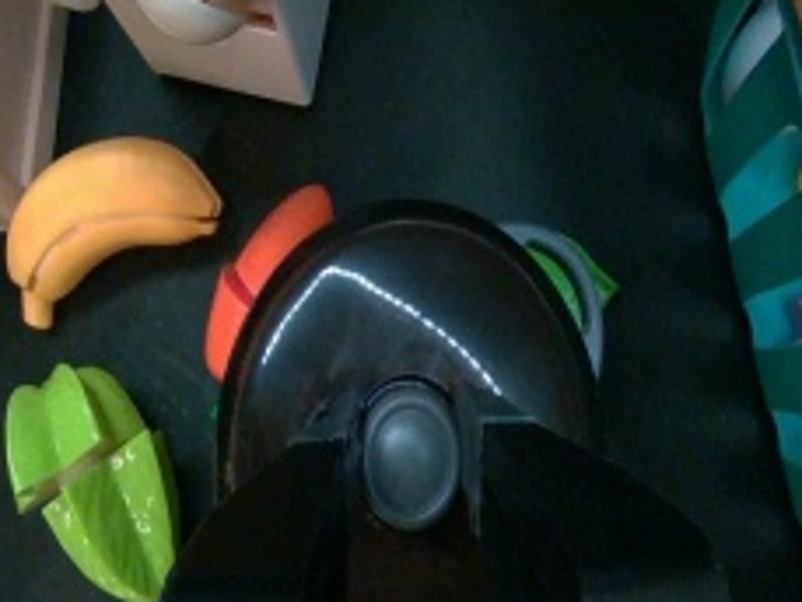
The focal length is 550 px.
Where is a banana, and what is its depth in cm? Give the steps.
Position in the image: (96, 201)
Opposite edges: (9, 270), (190, 163)
Apparent size = sqrt((190 - 9)^2 + (270 - 163)^2) = 210 px
Actual size ≈ 8.6 cm
Distance from the camera = focal length * actual size / apparent size = 550 * 8.6 / 210 = 22.5 cm
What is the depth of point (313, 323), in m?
0.15
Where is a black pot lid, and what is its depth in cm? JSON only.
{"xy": [401, 292], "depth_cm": 15.3}
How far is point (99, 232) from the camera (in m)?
0.23
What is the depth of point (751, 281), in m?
0.21
